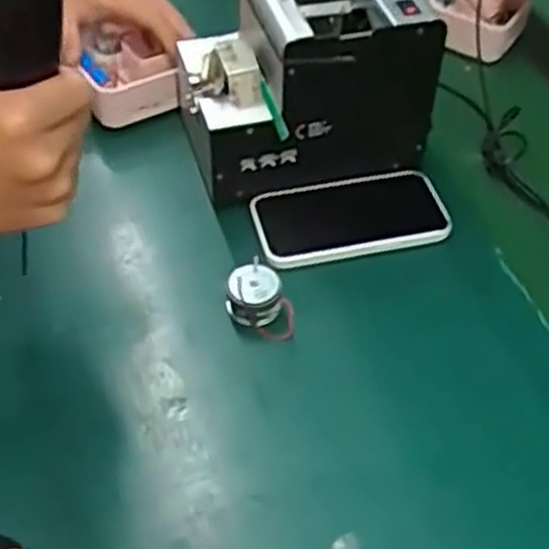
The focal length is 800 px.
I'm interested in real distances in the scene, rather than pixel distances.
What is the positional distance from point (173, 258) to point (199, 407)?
0.135 m

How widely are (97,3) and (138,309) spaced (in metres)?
0.312

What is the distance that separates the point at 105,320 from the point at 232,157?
0.155 m

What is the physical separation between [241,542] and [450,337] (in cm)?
19.6

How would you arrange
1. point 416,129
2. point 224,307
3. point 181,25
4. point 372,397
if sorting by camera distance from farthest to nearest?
point 181,25 > point 416,129 > point 224,307 > point 372,397

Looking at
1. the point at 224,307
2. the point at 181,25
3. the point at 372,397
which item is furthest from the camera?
the point at 181,25

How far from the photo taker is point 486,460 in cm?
48.1

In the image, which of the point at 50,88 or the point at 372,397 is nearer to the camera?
the point at 50,88

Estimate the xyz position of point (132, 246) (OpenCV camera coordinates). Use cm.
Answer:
(-10.6, -2.1, 60.4)

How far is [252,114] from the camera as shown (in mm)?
603

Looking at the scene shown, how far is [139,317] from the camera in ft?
1.916

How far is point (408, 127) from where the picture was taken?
639 mm

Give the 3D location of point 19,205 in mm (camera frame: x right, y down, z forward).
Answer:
(-139, -38, 443)

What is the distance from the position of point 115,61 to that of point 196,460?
41.6 cm

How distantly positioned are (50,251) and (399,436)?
27.6cm

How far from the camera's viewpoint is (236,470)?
497 mm

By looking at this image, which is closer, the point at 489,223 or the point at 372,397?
the point at 372,397

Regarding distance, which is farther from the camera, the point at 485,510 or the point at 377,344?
the point at 377,344

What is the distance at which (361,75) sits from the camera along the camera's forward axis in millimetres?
586

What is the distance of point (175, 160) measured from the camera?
2.303 ft

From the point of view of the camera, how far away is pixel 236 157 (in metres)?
0.614

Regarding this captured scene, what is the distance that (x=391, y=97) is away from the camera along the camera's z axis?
611mm

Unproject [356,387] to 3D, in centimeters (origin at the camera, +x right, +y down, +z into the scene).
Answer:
(5.5, 7.5, 53.2)
